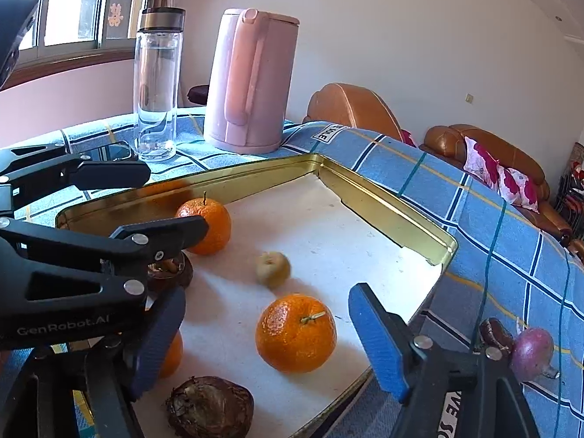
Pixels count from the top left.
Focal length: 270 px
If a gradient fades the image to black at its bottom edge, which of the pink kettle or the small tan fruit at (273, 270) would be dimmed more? The small tan fruit
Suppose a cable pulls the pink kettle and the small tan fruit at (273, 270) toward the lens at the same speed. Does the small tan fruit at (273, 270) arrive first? Yes
